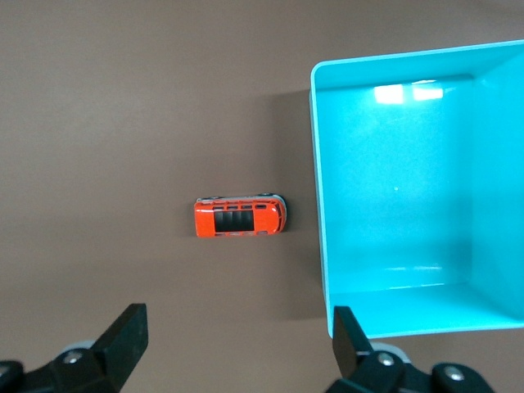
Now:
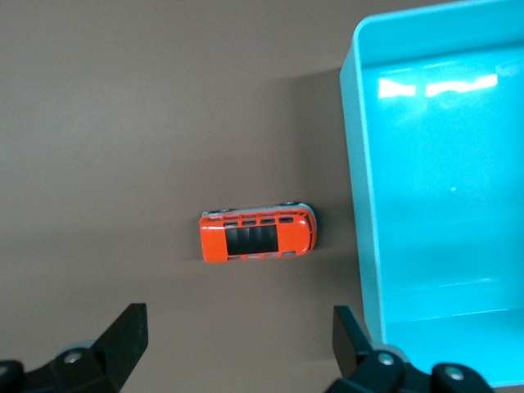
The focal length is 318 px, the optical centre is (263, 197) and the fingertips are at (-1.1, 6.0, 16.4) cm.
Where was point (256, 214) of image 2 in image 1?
[238, 201]
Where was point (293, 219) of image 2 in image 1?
[266, 206]
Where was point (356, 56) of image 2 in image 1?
[312, 88]
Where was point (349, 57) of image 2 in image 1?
[310, 88]
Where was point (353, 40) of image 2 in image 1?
[311, 76]
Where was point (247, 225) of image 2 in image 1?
[231, 209]
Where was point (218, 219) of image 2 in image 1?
[208, 204]
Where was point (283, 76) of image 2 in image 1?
[265, 94]
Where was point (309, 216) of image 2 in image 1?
[279, 205]
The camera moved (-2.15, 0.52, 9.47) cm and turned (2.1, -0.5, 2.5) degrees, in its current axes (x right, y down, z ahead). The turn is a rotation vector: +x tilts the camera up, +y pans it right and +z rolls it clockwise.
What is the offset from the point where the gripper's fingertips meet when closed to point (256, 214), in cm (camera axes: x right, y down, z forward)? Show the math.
Same point in image 1: (238, 201)
Lens distortion: small
Without the rotation = (238, 201) rotated by (-2.1, 0.5, -2.5) degrees = (241, 214)
Parallax in x = 241 - 256 = -15 px
Pixels from centre = 241 - 263 = -22 px
Depth = (focal length · move right - pixels from centre · move ahead) / parallax = (318 · (-2.15) - (-22) · 9.47) / (-15) = (-683.7 - (-208.34)) / (-15) = -475.36 / (-15) = 31.7 cm
Right of the camera = (x - centre x) · depth / focal length = (256 - 263) · 31.7 / 318 = -0.7 cm
Down from the camera = (y - centre y) · depth / focal length = (214 - 197) · 31.7 / 318 = 1.7 cm
Offset = (right, down, depth) - fingertips = (-0.7, 1.7, 31.7) - (-1.1, 6.0, 16.4) = (0.4, -4.3, 15.3) cm
Is that point where the fingertips would close? no
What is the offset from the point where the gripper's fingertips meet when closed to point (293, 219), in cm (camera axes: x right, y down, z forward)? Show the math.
Same point in image 1: (266, 206)
Lens distortion: small
Without the rotation = (266, 206) rotated by (-2.1, 0.5, -2.5) degrees = (269, 217)
Parallax in x = 269 - 293 = -24 px
Pixels from centre = 269 - 263 = 6 px
Depth = (focal length · move right - pixels from centre · move ahead) / parallax = (318 · (-2.15) - 6 · 9.47) / (-24) = (-683.7 - 56.82) / (-24) = -740.52 / (-24) = 30.9 cm
Right of the camera = (x - centre x) · depth / focal length = (293 - 263) · 30.9 / 318 = 2.9 cm
Down from the camera = (y - centre y) · depth / focal length = (219 - 197) · 30.9 / 318 = 2.1 cm
Offset = (right, down, depth) - fingertips = (2.9, 2.1, 30.9) - (-1.1, 6.0, 16.4) = (4.0, -3.9, 14.5) cm
Is that point where the fingertips would close? no
